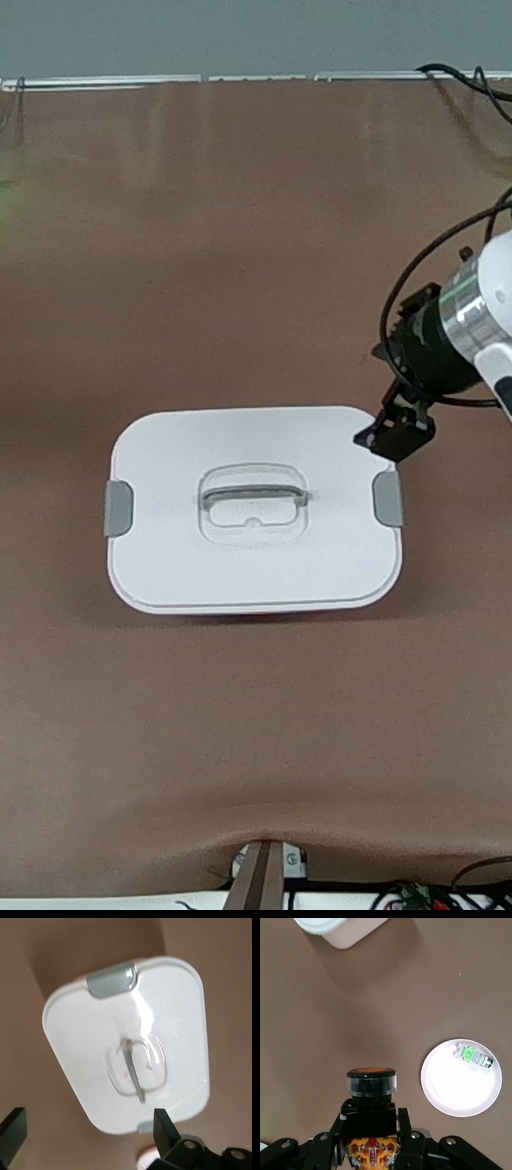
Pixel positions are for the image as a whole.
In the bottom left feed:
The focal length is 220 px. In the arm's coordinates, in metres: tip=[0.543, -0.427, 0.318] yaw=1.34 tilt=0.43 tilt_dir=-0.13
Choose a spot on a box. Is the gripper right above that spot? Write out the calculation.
Box: at (129, 1042)
Going straight down, the gripper lands at: (90, 1023)
Gap right in the picture ≈ 0.059 m
Gap up in the picture ≈ -0.036 m
Picture right, in the arm's axes = (cos(yaw), sin(yaw)) = (cos(1.34), sin(1.34)) = (0.229, 0.973)
Picture up, in the arm's axes = (-sin(yaw), cos(yaw)) = (-0.973, 0.229)
Move = gap right × picture right + gap up × picture up = 0.059 × (0.229, 0.973) + (-0.036) × (-0.973, 0.229) = (0.049, 0.049) m
New position = tip + move = (0.543, -0.427) + (0.049, 0.049) = (0.592, -0.378) m
Length of the move = √(0.049² + 0.049²) = 0.069 m
Lined up (within 0.02 m)? 0.069 ≥ 0.02, so no
